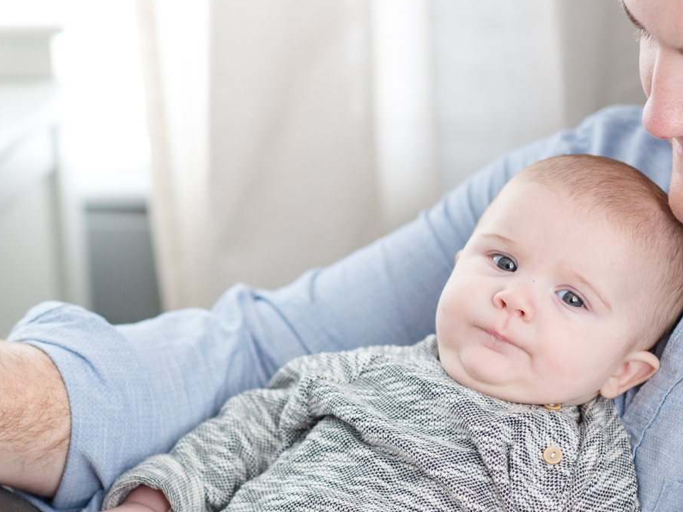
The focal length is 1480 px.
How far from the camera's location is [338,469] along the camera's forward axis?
3.69ft

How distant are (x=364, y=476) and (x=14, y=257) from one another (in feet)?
2.90

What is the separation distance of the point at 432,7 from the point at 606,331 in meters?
0.72

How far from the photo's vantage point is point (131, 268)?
7.25 feet

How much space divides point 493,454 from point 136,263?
1.17m

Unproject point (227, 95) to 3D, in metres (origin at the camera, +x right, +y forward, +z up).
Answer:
(-0.14, 1.81, 0.20)

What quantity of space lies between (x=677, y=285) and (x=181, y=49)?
2.80ft

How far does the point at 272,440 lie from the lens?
4.02 ft

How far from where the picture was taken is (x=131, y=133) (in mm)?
2199

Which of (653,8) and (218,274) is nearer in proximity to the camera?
(653,8)

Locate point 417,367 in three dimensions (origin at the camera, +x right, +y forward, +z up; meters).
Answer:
(0.06, 1.19, -0.09)

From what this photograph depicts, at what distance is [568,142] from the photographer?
4.62ft

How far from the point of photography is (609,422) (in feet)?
3.87

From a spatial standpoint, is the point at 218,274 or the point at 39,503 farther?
the point at 218,274

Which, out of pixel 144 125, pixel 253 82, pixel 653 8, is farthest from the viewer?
pixel 144 125

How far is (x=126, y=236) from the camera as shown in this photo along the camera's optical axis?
2194 millimetres

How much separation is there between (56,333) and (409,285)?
340mm

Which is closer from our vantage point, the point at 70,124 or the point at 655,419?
the point at 655,419

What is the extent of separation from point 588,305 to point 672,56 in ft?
0.67

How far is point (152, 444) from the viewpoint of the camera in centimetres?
126

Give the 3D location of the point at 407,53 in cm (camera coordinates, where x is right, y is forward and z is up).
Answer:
(8, 177, 24)

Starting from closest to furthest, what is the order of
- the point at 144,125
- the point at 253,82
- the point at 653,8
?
the point at 653,8, the point at 253,82, the point at 144,125

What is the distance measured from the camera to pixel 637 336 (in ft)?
3.89
